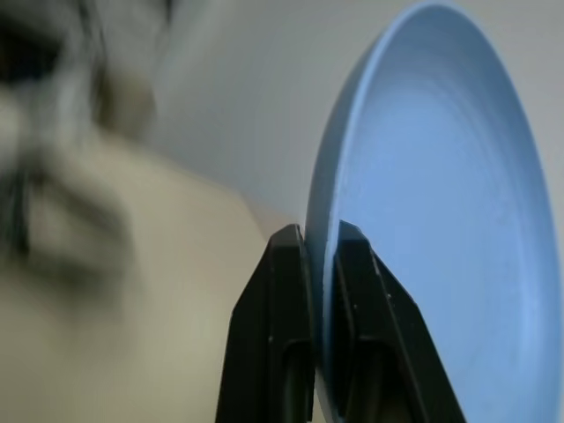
which one closer to camera, the surface at [504, 190] or the surface at [394, 105]?
=> surface at [394, 105]
Find the depth of the surface at [346, 141]. Measure in cm. Leave out the unit.
=> 7.8
What distance is the surface at [524, 134] from the camera at in cm? Leave out the unit.
=> 18.9
Tell me the distance from the viewpoint to the surface at [540, 307]. Measure in cm. Leave out the unit.
=> 19.2
Which is nearer in depth, the surface at [538, 271] or the surface at [361, 74]?
=> surface at [361, 74]
Say how far the surface at [394, 105] is from the surface at [346, 141]. Measure in cm. Leave out the unit.
=> 6.5
